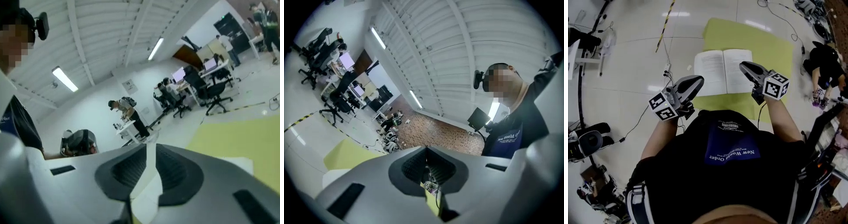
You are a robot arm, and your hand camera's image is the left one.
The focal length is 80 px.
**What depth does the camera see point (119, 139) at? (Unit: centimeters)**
Maybe 781.4 cm.

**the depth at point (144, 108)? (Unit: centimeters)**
About 837.7 cm from the camera.

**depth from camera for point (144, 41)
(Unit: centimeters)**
Looks like 577.7 cm.

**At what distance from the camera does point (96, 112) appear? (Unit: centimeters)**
It's roughly 760.0 cm from the lens.

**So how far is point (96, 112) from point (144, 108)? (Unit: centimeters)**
About 468.8 cm, straight-line.

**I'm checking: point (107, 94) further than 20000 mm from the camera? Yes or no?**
no

